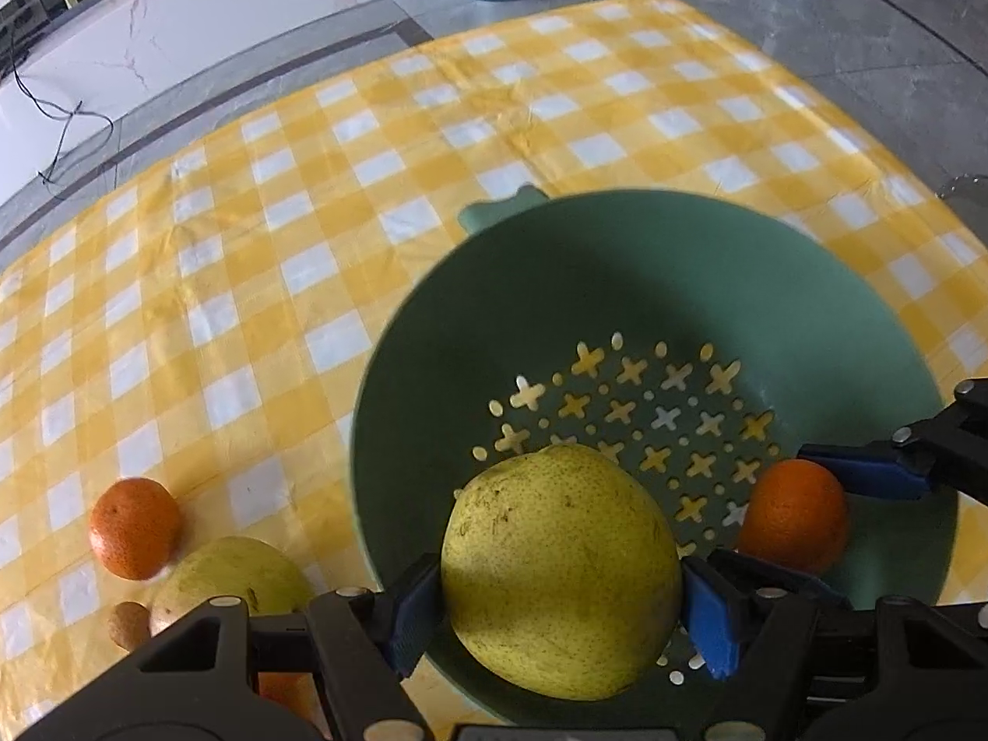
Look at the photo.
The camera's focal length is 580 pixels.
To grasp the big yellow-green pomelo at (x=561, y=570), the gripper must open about 5.5 centimetres.
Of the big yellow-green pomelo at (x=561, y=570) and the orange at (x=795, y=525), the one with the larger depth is the orange.
